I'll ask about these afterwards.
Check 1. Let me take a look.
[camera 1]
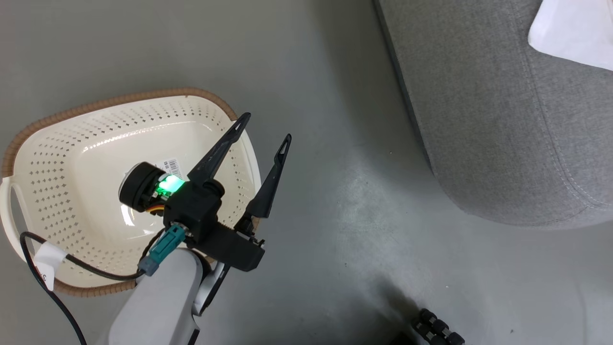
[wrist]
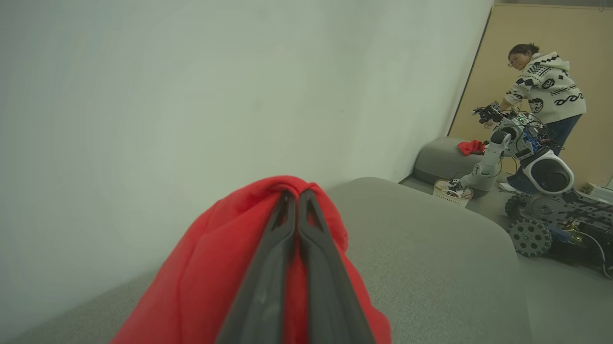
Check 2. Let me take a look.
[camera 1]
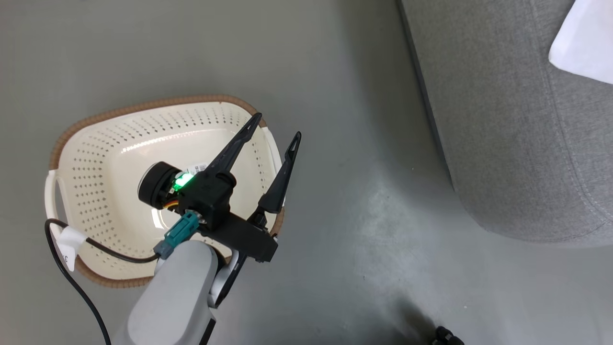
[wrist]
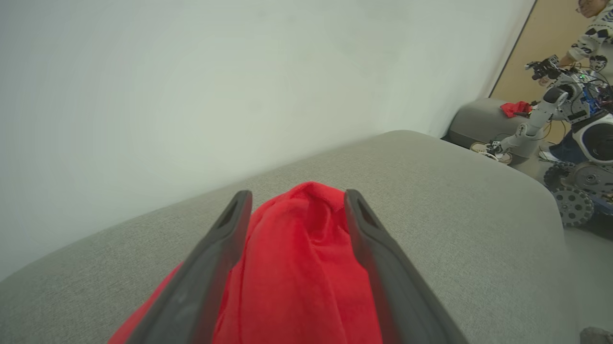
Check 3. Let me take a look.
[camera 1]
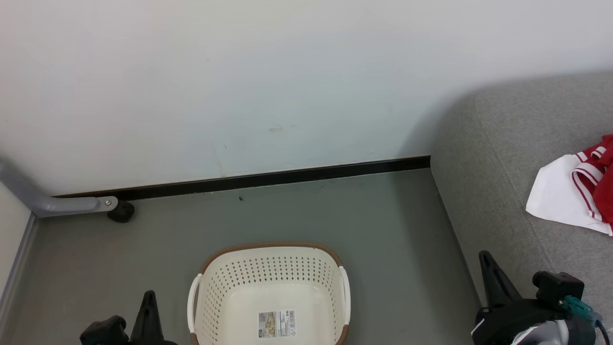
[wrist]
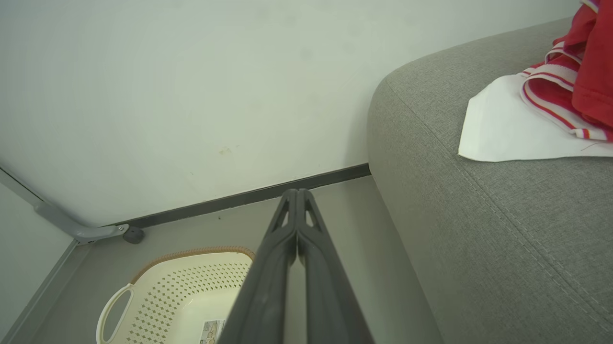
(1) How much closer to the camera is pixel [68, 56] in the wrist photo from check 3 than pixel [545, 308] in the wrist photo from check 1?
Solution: 13.7 inches.
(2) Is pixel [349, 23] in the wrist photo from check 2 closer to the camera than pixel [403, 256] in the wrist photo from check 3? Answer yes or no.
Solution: Yes.
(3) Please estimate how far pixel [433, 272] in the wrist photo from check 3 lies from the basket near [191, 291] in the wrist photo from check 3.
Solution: 21.2 inches.
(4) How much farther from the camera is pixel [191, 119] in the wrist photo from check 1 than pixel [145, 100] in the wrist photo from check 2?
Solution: 1.9 inches.
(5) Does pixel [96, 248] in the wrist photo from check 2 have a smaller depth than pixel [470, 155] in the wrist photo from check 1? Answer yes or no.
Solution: Yes.
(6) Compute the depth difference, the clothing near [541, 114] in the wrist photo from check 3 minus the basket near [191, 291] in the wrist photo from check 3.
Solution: -14.0 inches.
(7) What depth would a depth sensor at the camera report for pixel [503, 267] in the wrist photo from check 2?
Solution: 10.8 inches.
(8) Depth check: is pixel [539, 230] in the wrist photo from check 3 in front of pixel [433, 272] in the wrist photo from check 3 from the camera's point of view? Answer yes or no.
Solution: Yes.
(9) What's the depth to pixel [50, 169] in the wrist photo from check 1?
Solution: 9.5 inches.
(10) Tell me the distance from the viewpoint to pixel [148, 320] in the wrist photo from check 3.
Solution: 19.2 inches.
